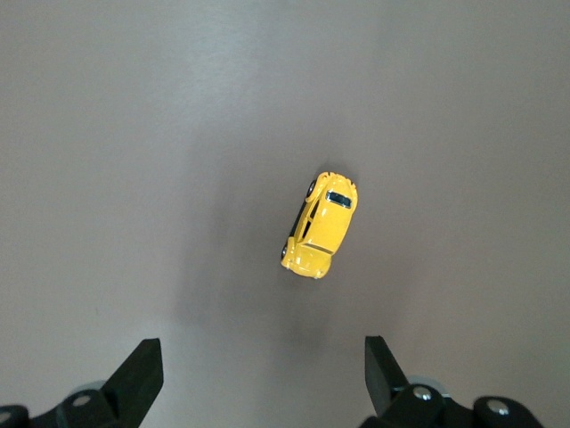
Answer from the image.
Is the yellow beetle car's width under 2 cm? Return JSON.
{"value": false}
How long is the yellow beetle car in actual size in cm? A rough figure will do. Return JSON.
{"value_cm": 11}
